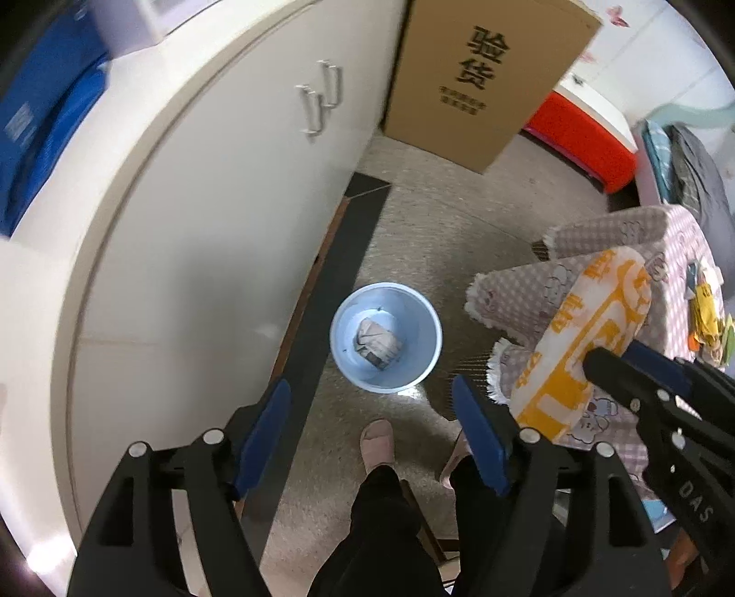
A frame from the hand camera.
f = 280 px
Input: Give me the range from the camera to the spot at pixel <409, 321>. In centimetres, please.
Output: Roughly 77.6 centimetres
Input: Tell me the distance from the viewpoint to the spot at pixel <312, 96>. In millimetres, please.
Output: Roughly 299 millimetres
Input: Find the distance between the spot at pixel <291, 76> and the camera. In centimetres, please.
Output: Roughly 23.4 centimetres
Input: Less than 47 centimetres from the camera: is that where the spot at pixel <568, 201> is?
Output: No
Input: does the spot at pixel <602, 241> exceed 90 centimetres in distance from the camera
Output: No
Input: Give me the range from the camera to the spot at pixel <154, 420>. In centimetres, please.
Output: Roughly 22.3 centimetres
